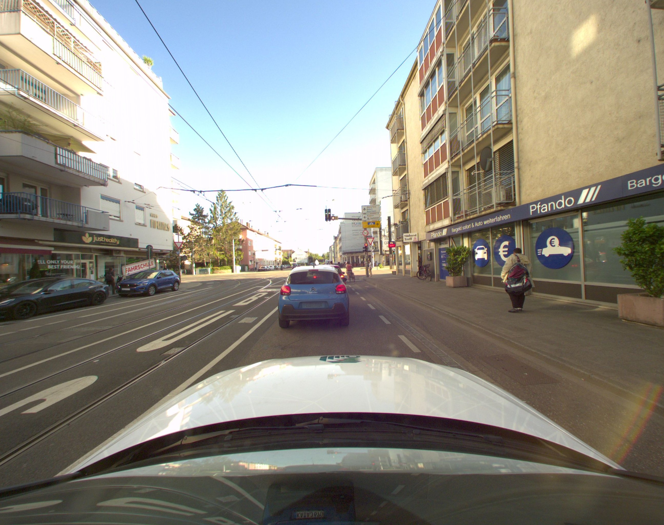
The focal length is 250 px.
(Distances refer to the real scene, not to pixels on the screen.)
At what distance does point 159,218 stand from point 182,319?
1963 cm

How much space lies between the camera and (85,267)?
1815 centimetres

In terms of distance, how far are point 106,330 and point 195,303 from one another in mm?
4321

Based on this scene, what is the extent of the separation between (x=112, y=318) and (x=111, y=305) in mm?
5630

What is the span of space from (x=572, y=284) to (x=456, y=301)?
2899 mm

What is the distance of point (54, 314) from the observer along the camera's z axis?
10126 millimetres

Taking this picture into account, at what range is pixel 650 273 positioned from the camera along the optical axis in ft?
14.8

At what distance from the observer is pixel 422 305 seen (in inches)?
325

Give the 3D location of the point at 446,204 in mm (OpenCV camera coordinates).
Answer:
(5362, -2712, 12148)

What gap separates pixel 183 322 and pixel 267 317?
2.36 meters

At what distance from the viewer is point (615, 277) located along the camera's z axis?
19.0ft

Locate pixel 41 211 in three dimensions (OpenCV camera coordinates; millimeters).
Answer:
(-16919, -2780, 14252)

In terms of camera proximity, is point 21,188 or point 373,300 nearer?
point 373,300

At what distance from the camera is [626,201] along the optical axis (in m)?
6.10

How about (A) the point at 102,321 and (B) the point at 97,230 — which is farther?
(B) the point at 97,230

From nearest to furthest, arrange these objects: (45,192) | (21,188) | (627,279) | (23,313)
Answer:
(627,279), (23,313), (21,188), (45,192)

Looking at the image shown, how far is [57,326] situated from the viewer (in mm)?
7016

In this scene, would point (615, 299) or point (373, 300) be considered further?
point (373, 300)

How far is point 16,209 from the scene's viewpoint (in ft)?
36.6

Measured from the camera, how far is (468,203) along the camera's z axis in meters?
11.3

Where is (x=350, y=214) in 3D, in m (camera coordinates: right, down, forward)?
(4.20, -13.58, 74.21)

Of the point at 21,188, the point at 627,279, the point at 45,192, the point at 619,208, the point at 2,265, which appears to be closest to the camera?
the point at 627,279

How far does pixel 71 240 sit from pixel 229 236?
145 ft
